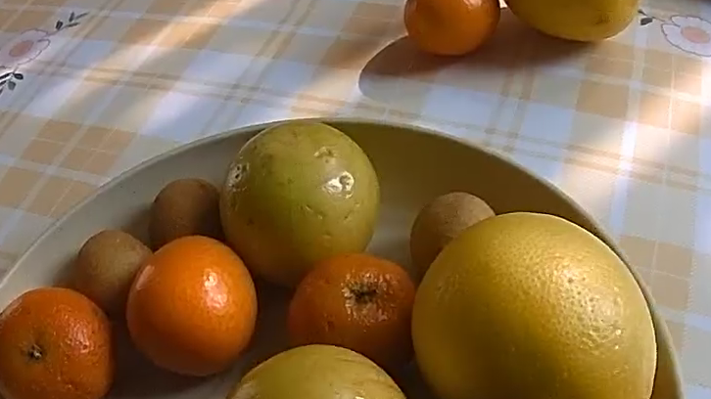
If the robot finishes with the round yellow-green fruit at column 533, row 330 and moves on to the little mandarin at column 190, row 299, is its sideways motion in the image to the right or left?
left
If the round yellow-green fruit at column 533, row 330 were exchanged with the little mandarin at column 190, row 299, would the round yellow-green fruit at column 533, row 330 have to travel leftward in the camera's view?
yes
